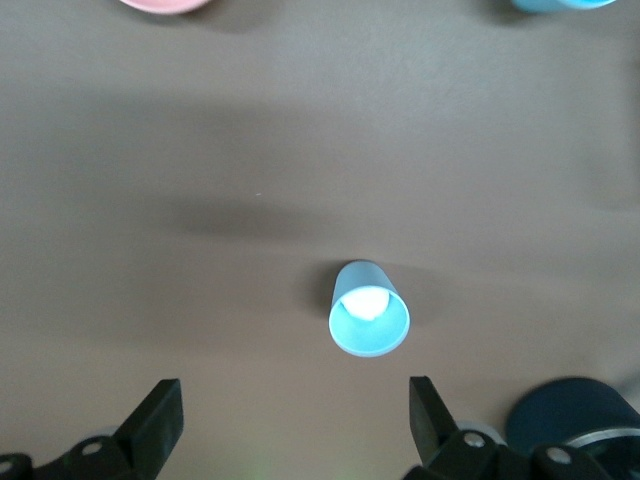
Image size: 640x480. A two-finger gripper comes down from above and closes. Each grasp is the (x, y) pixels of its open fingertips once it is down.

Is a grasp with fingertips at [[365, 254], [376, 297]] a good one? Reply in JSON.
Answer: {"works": true}

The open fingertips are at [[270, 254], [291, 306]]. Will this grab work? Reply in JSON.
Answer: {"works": false, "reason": "misses"}

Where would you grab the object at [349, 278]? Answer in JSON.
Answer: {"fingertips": [[317, 291], [401, 269]]}

